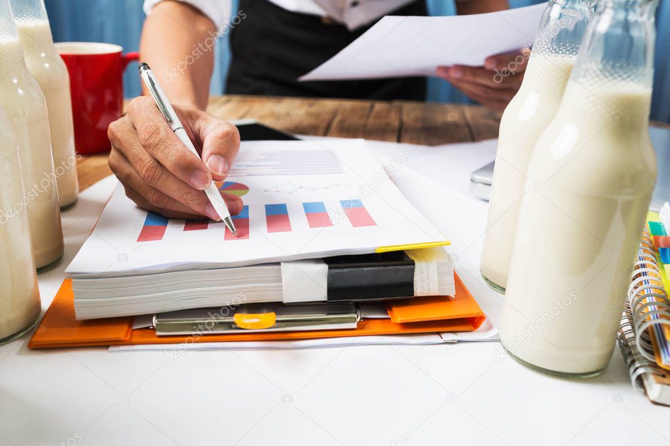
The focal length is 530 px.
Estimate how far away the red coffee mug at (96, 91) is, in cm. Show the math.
Edges: (96, 42), (96, 154)
Real size ≈ 18.6 cm
Size in pixels = 154 − 42 = 112 px
Distance from the camera = focal length × real size / size in pixels = 530 × 18.6 / 112 = 88.0 cm
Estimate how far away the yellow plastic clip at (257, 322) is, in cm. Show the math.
Edges: (233, 321), (276, 320)
Real size ≈ 3.4 cm
Size in pixels = √((276 − 233)² + (321 − 320)²) = 43 px
Distance from the camera = focal length × real size / size in pixels = 530 × 3.4 / 43 = 41.9 cm
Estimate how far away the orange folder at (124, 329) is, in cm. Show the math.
Edges: (45, 314), (476, 300)
Real size ≈ 36.0 cm
Size in pixels = √((476 − 45)² + (314 − 300)²) = 431 px
Distance from the camera = focal length × real size / size in pixels = 530 × 36.0 / 431 = 44.3 cm
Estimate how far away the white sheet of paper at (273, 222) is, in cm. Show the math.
Edges: (65, 272), (442, 234)
Real size ≈ 36.2 cm
Size in pixels = √((442 − 65)² + (272 − 234)²) = 379 px
Distance from the camera = focal length × real size / size in pixels = 530 × 36.2 / 379 = 50.6 cm
